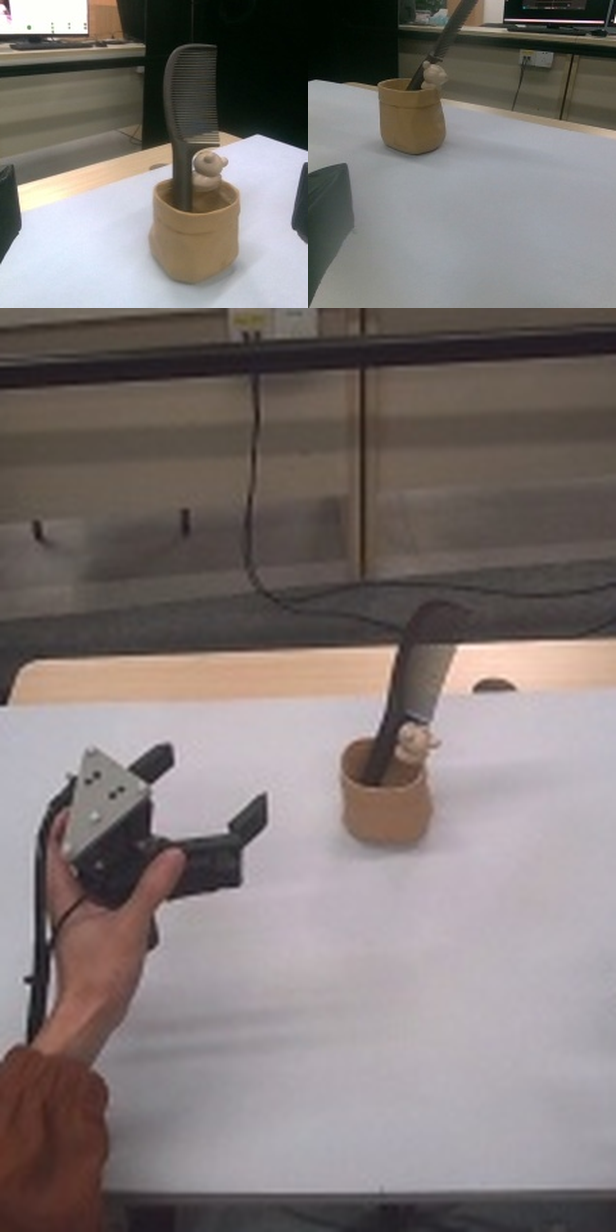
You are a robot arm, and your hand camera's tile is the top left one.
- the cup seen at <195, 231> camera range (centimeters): 23.9
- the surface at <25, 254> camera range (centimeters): 27.9
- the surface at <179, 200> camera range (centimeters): 27.4
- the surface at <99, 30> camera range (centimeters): 193.9
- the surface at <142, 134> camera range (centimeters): 147.0
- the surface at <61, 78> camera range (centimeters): 143.9
